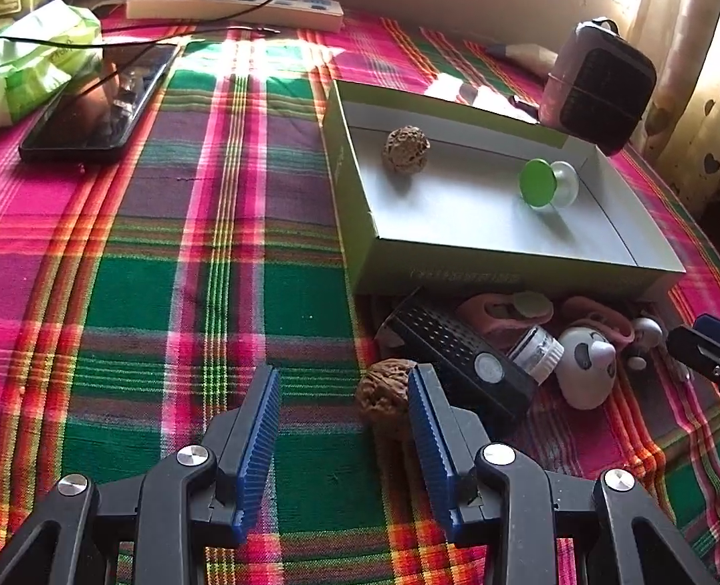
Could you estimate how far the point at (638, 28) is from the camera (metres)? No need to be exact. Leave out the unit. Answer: 0.46
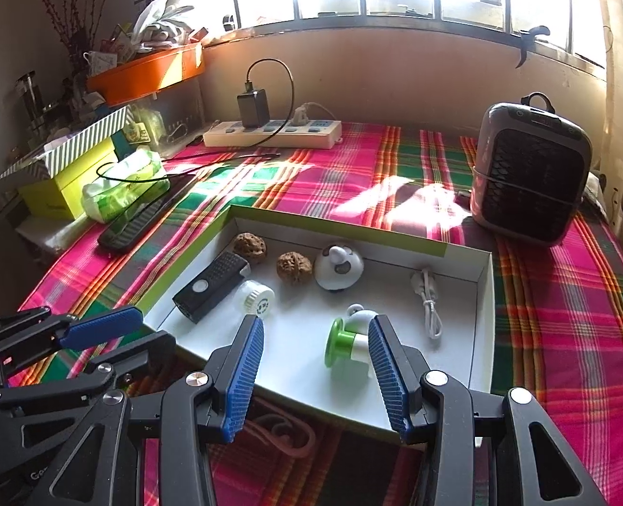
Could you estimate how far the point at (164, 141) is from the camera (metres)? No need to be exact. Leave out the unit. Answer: 0.54
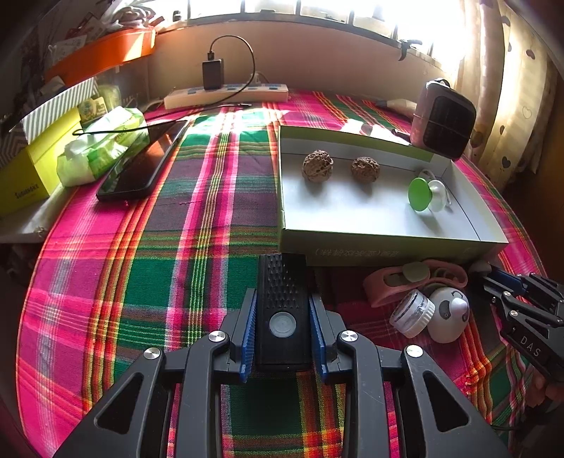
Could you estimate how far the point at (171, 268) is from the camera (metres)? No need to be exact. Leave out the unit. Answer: 0.14
